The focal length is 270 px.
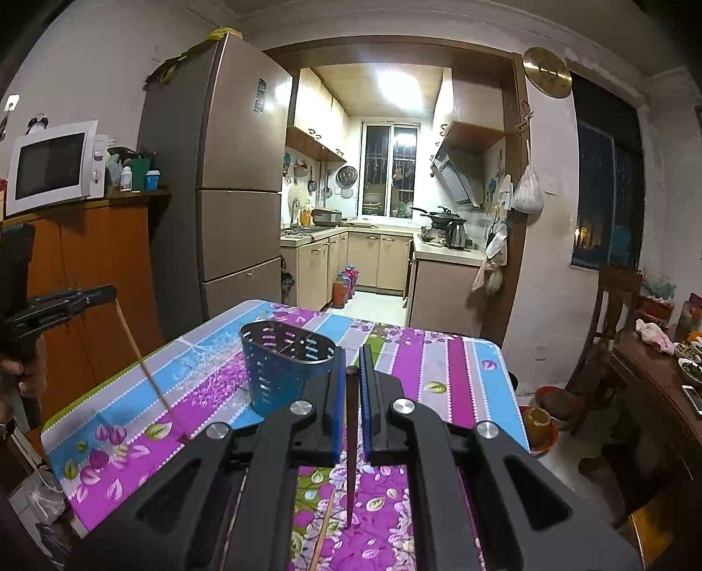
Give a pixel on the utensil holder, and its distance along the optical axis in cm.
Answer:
[281, 364], 32.6 cm

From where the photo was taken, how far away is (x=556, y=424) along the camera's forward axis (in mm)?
1037

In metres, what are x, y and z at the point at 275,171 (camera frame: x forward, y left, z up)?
(1.230, 0.390, 0.599)

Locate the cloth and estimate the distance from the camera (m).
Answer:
(461, 378), 0.509 m

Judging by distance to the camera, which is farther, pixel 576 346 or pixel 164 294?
pixel 576 346

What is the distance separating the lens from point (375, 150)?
331.1cm

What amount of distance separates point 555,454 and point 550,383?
638 millimetres

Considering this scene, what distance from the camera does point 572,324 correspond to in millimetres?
1273

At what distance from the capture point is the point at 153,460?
0.805ft

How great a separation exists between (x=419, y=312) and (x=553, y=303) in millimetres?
896

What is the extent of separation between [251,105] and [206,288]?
0.807 metres

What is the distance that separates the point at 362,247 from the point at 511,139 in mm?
2178

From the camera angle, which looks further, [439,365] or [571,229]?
[571,229]

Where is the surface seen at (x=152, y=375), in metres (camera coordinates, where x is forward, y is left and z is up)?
(0.421, 0.413, -0.175)

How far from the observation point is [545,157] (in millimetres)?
1056

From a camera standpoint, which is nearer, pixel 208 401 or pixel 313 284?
pixel 208 401

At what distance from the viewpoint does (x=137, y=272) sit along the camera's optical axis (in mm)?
807

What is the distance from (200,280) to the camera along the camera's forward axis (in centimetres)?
92.3

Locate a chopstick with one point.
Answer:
(145, 364)

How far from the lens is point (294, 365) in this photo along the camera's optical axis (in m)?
0.316
